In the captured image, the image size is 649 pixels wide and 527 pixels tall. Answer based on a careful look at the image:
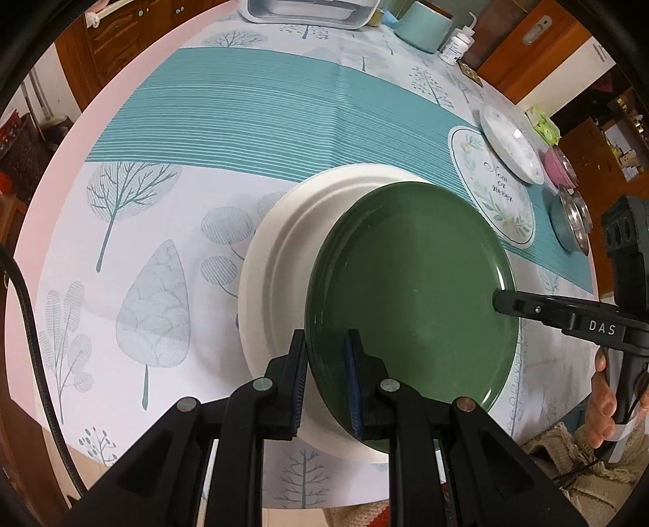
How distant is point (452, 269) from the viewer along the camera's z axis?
0.514 ft

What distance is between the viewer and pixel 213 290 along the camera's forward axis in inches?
5.98

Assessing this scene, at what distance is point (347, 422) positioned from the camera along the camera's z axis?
0.110 m

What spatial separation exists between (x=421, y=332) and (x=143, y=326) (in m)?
0.181

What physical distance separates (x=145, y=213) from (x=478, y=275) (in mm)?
255

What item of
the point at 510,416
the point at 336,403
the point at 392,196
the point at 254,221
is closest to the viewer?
the point at 336,403

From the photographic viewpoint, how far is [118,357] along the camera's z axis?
121mm

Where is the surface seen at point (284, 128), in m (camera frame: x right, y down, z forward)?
(-0.035, -0.134, 0.198)

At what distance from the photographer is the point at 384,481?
0.146 metres

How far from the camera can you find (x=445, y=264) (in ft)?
0.510

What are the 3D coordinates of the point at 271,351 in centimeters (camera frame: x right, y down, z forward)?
(-2.9, 4.3, 13.5)

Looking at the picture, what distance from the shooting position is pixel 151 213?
150 millimetres

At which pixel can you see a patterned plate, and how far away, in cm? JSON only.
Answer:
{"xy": [511, 144], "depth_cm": 33.3}

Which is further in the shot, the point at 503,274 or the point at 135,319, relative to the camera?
the point at 503,274

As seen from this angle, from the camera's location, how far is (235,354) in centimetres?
14.6

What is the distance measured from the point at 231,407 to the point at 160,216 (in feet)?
0.496

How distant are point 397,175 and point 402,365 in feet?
0.487

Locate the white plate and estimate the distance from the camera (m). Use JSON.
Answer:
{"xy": [284, 260], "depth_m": 0.154}

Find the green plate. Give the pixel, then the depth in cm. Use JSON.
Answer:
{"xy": [414, 292], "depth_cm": 14.7}

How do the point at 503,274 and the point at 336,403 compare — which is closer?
the point at 336,403
